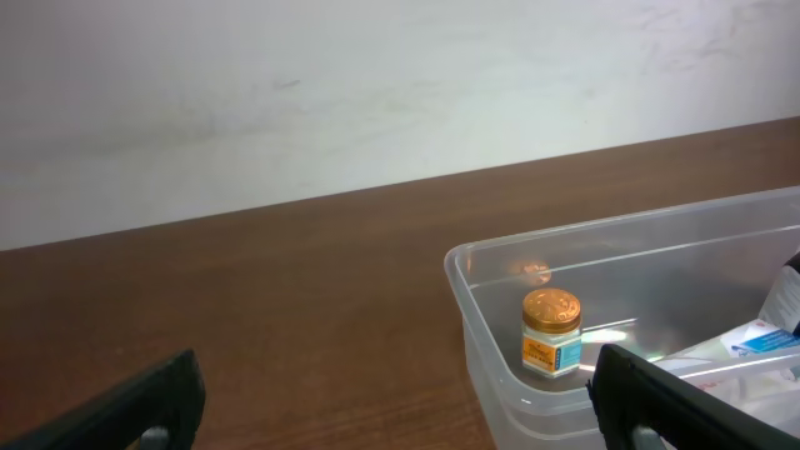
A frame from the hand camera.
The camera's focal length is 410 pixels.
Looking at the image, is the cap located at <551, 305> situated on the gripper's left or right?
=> The answer is right.
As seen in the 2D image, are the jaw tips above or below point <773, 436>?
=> In the 2D image, the jaw tips are above point <773, 436>.
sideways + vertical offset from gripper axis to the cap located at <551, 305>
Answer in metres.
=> The in-plane displacement from the gripper axis to the cap located at <551, 305> amounts to 0.105 m to the right and 0.102 m down.
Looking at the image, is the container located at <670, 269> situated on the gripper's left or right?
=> The answer is right.
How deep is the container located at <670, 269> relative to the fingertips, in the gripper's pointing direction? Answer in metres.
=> About 0.199 m, forward only.
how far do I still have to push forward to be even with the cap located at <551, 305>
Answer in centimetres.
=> 15.9 cm more.
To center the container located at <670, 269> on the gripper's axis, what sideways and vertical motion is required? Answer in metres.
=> Move 0.212 m to the right and 0.097 m down.
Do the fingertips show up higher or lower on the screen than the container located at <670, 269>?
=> In the camera image, the fingertips appear lower than the container located at <670, 269>.
